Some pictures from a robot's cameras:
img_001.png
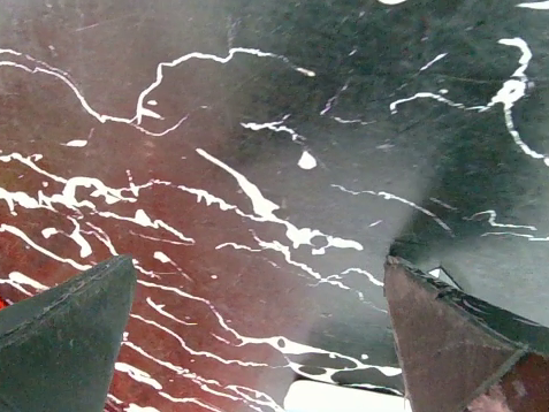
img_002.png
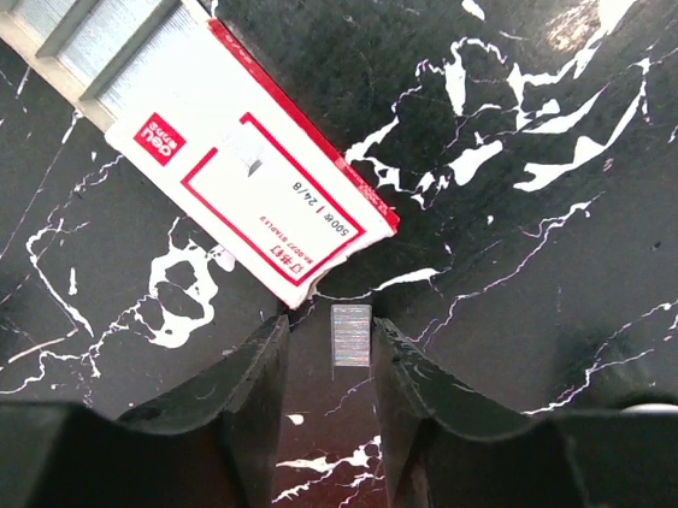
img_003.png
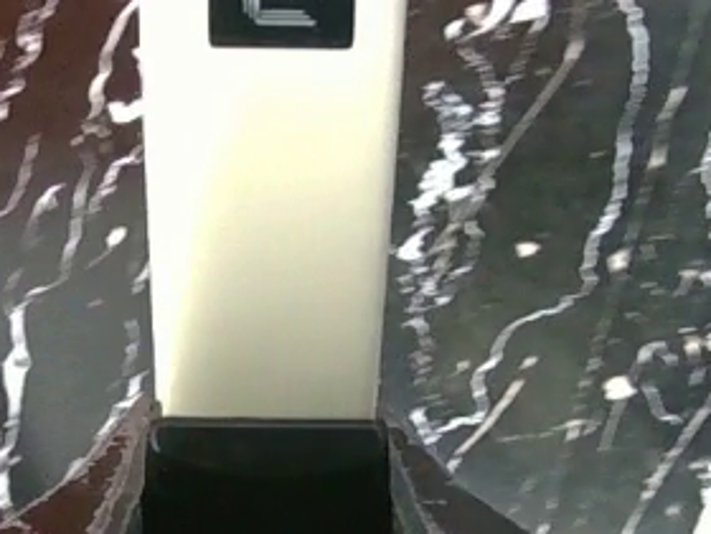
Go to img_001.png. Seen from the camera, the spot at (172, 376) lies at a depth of 263 millimeters.
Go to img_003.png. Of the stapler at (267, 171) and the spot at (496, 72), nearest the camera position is the stapler at (267, 171).
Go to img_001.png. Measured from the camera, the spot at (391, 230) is 144 millimeters away.
